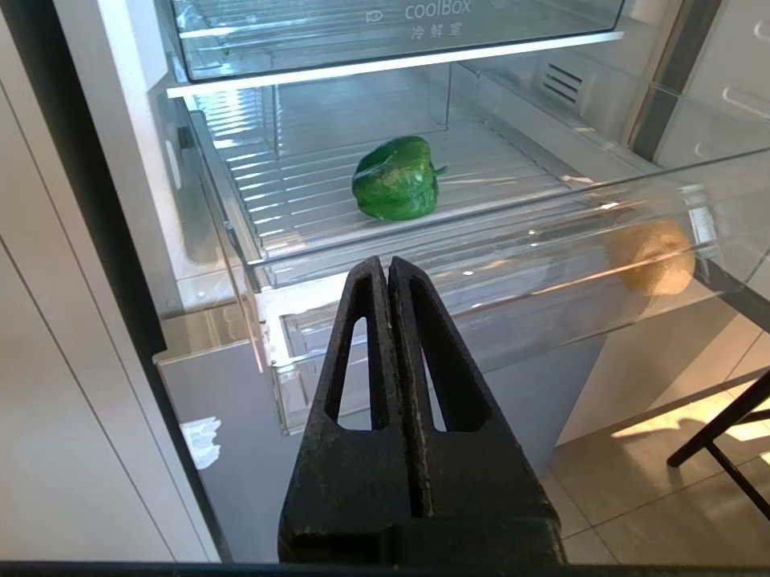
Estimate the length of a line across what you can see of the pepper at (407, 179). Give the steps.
True size ≈ 8.4 cm
Edges: (358, 165), (438, 189)
Apparent size = √((438 - 358)² + (189 - 165)²) = 84 px
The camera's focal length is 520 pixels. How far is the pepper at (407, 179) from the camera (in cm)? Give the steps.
Distance = focal length × true size / apparent size = 520 × 8.4 / 84 = 52.0 cm
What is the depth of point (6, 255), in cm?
47.2
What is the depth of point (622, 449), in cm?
127.8
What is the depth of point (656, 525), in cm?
114.4
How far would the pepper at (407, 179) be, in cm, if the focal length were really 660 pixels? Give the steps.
Distance = focal length × true size / apparent size = 660 × 8.4 / 84 = 66.0 cm
